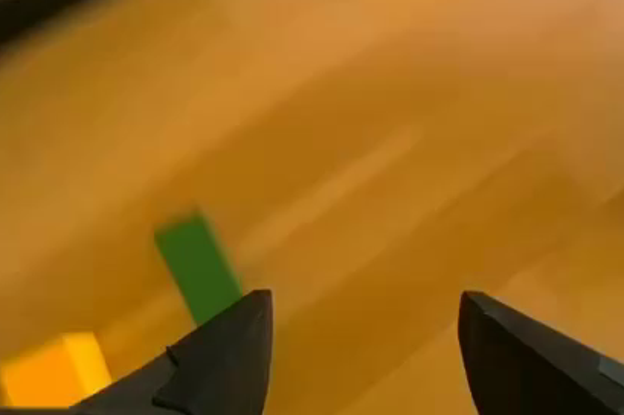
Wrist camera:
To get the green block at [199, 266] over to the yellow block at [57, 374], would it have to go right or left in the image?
left

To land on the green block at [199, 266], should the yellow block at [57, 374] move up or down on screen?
up

